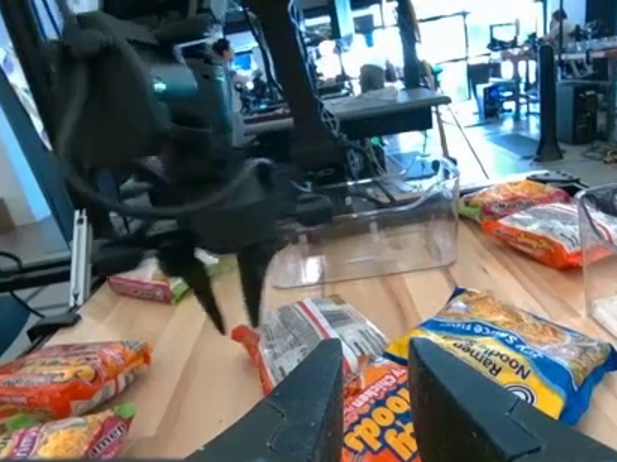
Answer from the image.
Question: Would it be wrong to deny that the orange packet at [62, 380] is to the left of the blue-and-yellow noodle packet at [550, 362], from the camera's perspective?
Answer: yes

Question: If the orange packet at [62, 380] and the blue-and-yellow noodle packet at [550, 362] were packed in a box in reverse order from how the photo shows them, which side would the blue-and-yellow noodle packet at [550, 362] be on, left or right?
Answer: left

